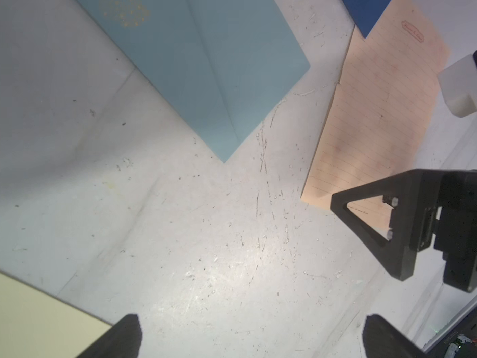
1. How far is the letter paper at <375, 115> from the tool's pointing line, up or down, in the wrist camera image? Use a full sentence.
In gripper coordinates, the vertical delta from the gripper's pointing axis to the letter paper at <375, 115> is 2.1in up.
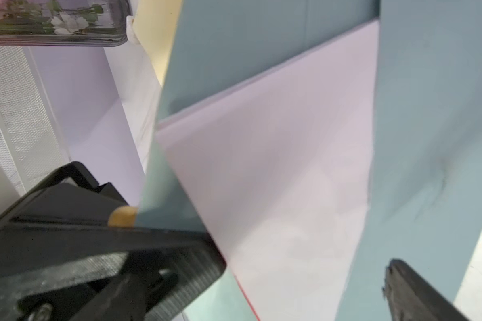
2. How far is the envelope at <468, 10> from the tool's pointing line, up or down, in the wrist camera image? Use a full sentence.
In gripper coordinates, the vertical delta from the gripper's pointing axis to the envelope at <468, 10> is 3.1in up.
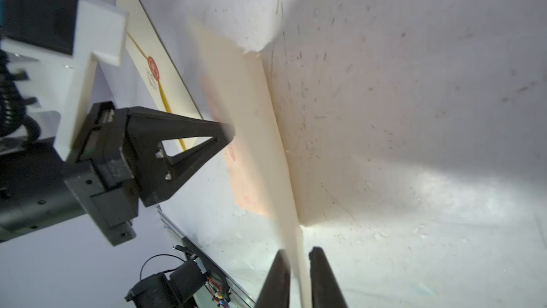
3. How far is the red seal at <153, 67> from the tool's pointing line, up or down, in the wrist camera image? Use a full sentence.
In gripper coordinates, the vertical delta from the gripper's pointing axis to the red seal at <153, 67> is 1.7in up.
